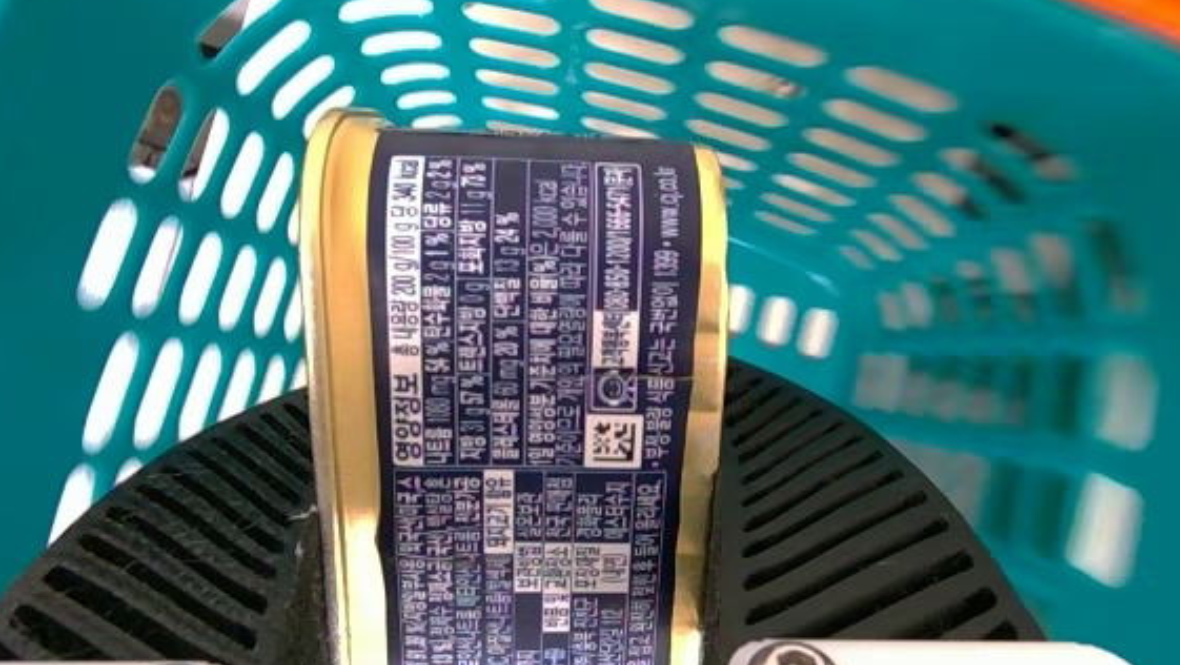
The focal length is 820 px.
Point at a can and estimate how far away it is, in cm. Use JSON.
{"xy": [514, 295], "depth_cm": 9.6}
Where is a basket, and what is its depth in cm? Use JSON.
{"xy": [981, 121], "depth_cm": 20.2}
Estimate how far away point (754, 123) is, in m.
0.247
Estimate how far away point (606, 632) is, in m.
0.108
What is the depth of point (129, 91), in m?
0.177
